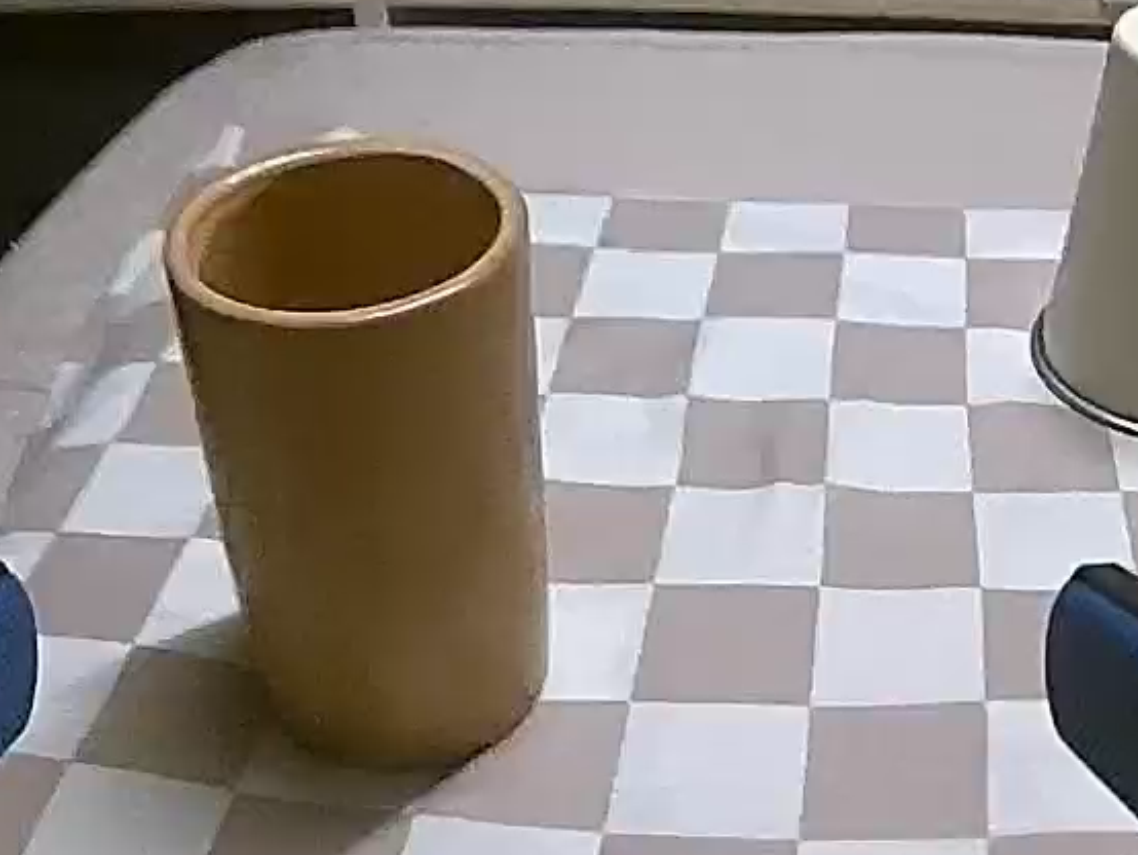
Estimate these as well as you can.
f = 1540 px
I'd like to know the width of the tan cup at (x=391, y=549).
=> Roughly 2.6in.
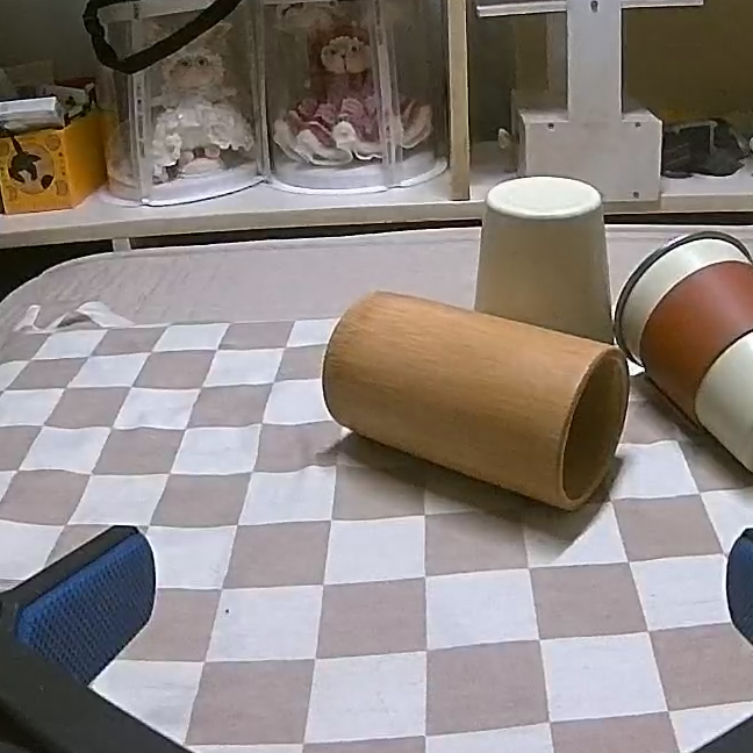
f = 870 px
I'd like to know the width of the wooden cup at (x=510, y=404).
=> Roughly 2.6in.
